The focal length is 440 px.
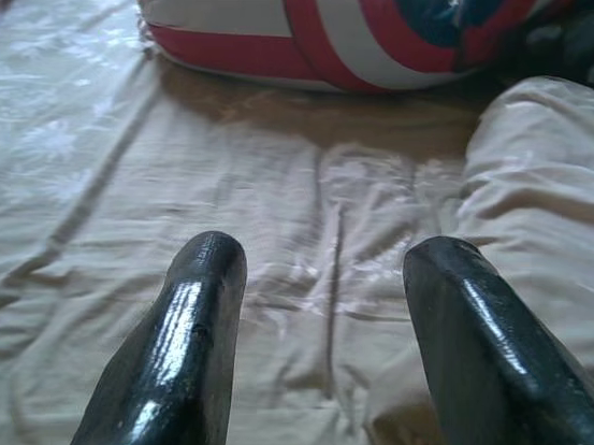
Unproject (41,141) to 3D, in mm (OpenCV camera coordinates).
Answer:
(-337, -107, 564)

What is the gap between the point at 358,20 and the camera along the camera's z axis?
1.975 ft

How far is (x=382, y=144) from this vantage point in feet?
2.084

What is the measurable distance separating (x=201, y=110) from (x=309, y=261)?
324mm

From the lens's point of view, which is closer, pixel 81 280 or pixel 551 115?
pixel 81 280

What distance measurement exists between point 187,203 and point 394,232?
24.9cm

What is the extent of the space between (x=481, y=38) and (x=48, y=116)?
2.090 ft

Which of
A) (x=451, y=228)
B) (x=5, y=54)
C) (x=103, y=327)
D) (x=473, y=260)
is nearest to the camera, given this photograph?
(x=473, y=260)

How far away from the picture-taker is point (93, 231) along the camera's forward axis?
1.529 ft

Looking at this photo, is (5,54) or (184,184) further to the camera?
(5,54)

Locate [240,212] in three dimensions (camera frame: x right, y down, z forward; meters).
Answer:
(-0.067, -0.012, 0.511)

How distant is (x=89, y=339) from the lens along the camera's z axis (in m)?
0.379

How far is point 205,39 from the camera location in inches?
25.38

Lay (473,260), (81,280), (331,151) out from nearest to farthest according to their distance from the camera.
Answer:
(473,260) → (81,280) → (331,151)

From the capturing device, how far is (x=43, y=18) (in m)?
0.812

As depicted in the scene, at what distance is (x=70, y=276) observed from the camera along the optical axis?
42.1cm

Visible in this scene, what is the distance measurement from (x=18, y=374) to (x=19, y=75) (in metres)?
0.519

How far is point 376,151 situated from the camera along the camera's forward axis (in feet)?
2.049

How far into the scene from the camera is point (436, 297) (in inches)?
3.43

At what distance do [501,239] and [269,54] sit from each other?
0.434 metres

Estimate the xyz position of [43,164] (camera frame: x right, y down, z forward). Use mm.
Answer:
(-316, -72, 533)

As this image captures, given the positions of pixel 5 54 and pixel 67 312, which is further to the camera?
pixel 5 54

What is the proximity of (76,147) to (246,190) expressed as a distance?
0.235m
